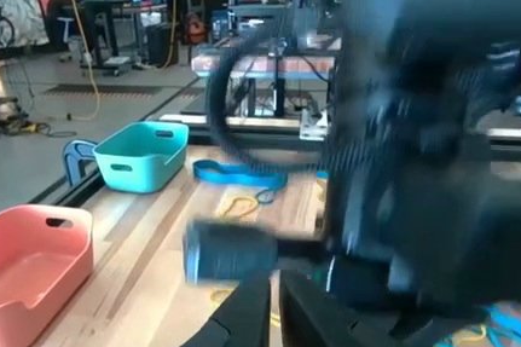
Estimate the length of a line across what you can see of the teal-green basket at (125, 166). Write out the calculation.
Physical size ≈ 13.0 cm
Edge pixels: (96, 157), (184, 157)
Size in the image = 184 - 96 = 88 px
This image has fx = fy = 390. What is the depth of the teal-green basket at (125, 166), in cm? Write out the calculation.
Depth = focal length × physical size / size in the image = 390 × 13.0 / 88 = 57.6 cm
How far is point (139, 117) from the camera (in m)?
3.674
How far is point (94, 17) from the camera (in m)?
5.097
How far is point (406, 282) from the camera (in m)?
0.149
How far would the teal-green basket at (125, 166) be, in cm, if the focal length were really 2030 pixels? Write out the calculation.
Depth = focal length × physical size / size in the image = 2030 × 13.0 / 88 = 299.9 cm
